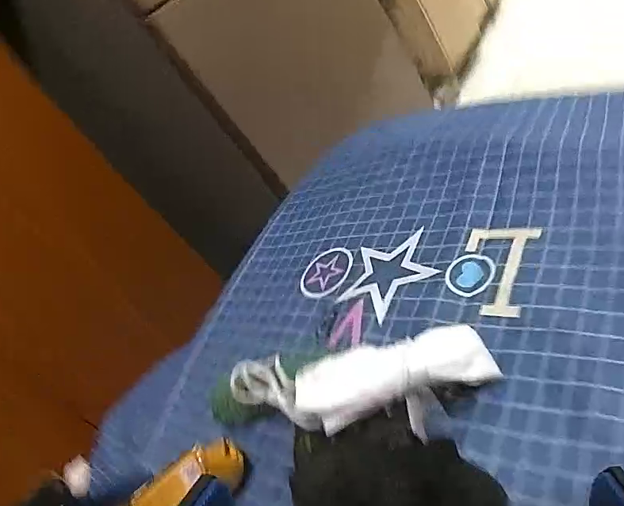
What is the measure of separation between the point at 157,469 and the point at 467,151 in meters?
0.310

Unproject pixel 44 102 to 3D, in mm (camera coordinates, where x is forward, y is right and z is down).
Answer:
(823, -534, -316)

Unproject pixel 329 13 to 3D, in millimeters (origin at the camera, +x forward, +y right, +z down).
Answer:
(1002, 13, -542)

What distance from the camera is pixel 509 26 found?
6.418ft

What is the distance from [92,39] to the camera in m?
0.770

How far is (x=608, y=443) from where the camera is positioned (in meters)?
0.148

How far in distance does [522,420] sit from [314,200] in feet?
0.898

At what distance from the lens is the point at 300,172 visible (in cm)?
95.4

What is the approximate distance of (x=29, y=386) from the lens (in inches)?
30.73

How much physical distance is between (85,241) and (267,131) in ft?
1.337

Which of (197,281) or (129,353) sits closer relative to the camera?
(129,353)

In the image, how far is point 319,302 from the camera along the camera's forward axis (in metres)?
0.311

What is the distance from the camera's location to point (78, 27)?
756mm

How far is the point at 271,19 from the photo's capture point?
882mm

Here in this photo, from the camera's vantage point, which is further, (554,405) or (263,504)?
(263,504)

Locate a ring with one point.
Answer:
(469, 275)

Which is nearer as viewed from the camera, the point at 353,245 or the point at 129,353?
the point at 353,245

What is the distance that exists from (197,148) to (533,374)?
82.5 centimetres
